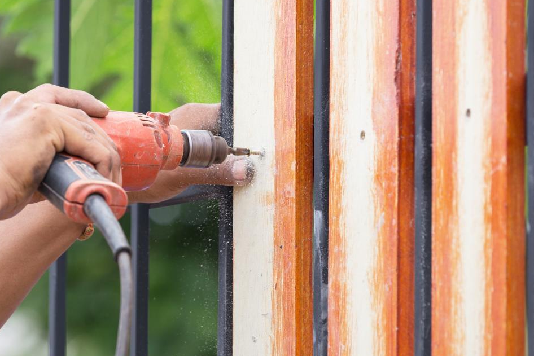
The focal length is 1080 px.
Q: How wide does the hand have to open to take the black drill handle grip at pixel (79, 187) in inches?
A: Around 2 inches
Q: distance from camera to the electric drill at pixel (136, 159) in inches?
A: Around 45 inches
